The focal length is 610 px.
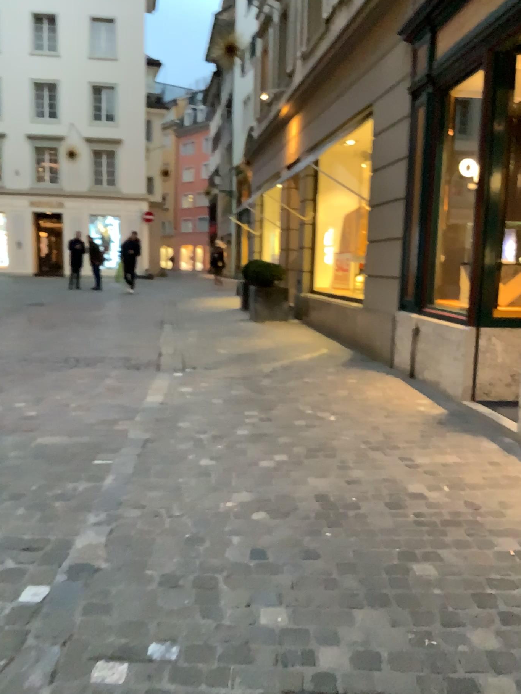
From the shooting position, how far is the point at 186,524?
8.90ft

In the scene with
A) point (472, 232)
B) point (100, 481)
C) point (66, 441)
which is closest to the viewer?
point (100, 481)

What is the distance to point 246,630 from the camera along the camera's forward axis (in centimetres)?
199

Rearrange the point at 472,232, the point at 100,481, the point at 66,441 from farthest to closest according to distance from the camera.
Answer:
the point at 472,232
the point at 66,441
the point at 100,481

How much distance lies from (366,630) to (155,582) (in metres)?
0.77

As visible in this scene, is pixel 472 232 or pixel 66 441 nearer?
pixel 66 441

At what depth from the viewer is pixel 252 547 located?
254 centimetres

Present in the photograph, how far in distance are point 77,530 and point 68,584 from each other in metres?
0.43

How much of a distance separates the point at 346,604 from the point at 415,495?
1076mm

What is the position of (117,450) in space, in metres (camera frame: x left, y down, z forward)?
(0.85, 0.61, 3.65)

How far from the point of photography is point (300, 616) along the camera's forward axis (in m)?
2.08

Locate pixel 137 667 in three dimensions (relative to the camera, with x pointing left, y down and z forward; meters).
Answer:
(0.36, 0.93, 1.78)

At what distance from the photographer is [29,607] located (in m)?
2.04

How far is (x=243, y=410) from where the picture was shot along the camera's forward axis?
4.65 meters

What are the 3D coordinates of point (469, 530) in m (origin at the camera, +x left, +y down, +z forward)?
(-0.92, 0.81, 2.72)

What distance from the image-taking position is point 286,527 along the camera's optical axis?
273cm

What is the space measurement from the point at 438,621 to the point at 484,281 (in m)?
3.29

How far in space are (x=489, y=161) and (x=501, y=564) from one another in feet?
10.8

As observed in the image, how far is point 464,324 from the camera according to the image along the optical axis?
500 cm

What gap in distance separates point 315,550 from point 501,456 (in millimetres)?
1727

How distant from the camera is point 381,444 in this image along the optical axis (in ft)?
12.8
